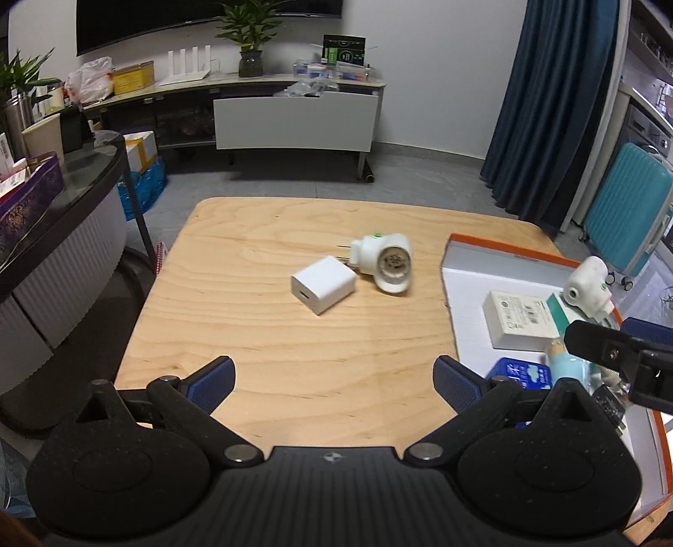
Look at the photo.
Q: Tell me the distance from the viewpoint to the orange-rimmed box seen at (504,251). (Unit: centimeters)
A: 33.2 cm
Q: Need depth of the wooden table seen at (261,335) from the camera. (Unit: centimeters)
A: 27.1 cm
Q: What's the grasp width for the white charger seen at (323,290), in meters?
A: 0.056 m
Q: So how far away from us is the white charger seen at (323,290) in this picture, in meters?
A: 0.282 m
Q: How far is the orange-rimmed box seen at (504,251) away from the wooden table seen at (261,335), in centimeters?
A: 28.5 cm
